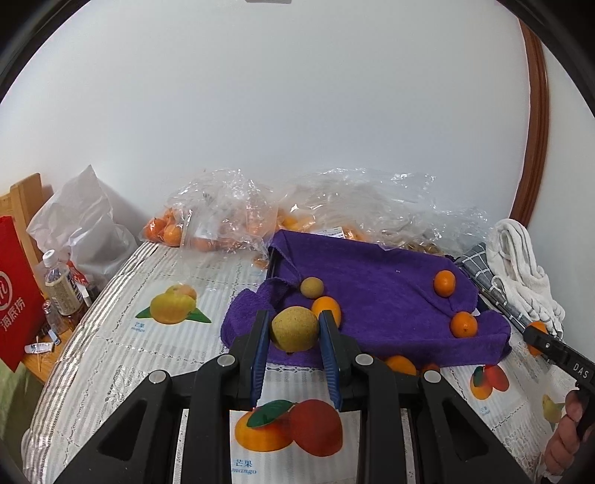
**Next: pixel (223, 188) or pixel (408, 309), which is closer to the camera?**
pixel (408, 309)

**How far does the camera sit from pixel (311, 313)? Report lengths in cm. No need to be exact.**
roughly 12 cm

**Checking: how far is pixel (247, 83) from my camera right now? Report lengths in cm. No need to be exact.**
roughly 32 cm

**Does pixel (219, 164) lie farther from the camera than pixel (130, 336)?**
yes

**I'd like the distance from the camera to pixel (330, 79). Report lengths in cm. No need to be exact.**
roughly 32 cm

**How far is pixel (130, 336) to pixel (330, 79)? Report lengths in cm. No need to be exact.**
roughly 49 cm

